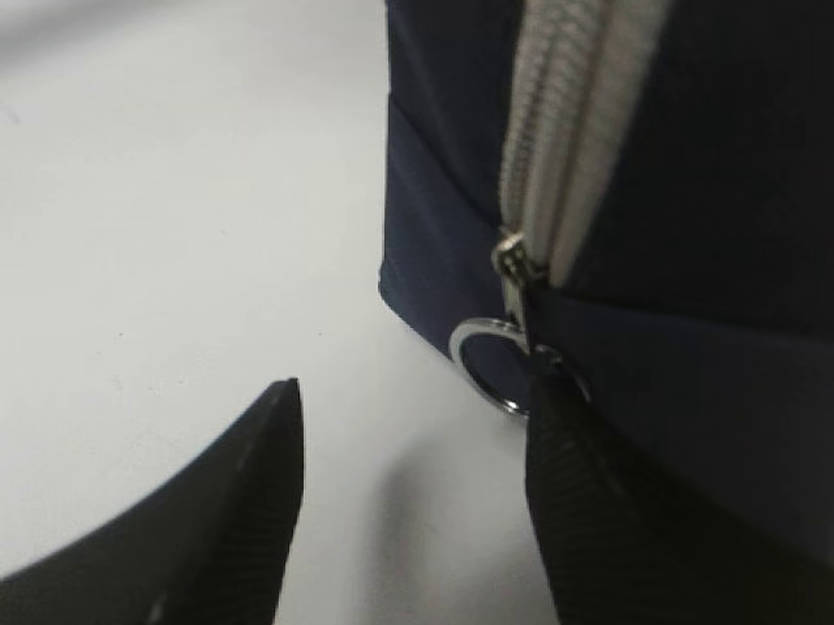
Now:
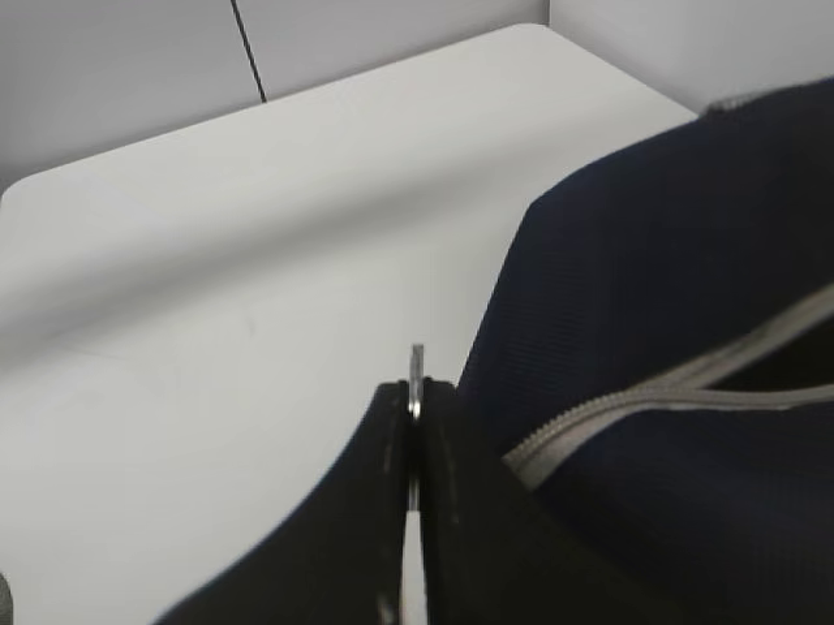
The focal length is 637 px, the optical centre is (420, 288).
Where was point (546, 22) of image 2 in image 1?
out of view
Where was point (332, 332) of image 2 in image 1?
[141, 110]
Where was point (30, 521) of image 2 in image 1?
out of view
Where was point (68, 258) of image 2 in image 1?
out of view
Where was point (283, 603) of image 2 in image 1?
on the gripper
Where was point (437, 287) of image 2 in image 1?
[276, 36]
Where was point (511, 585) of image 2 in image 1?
on the gripper
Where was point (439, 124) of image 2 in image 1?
out of view
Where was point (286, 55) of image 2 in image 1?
out of view
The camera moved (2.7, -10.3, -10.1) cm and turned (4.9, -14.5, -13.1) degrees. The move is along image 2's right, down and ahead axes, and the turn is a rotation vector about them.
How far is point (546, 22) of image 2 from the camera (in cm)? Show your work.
In image 1: out of view, so can't triangulate
Depth: about 76.6 cm
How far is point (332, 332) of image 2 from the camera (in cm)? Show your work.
In image 1: (141, 110)
Lens distortion: small
Corrected for the turn = (141, 110) rotated by (-4.9, 14.5, 13.1) degrees = (356, 141)
Disparity in y = 141 - 332 = -191 px
Pixels from centre = 141 - 288 = -147 px
Depth = (focal length * move down - pixels from centre * move ahead) / disparity = (637 * (-10.3) - (-147) * (-10.1)) / (-191) = (-6561.1 - 1484.7) / (-191) = -8045.8 / (-191) = 42.1 cm
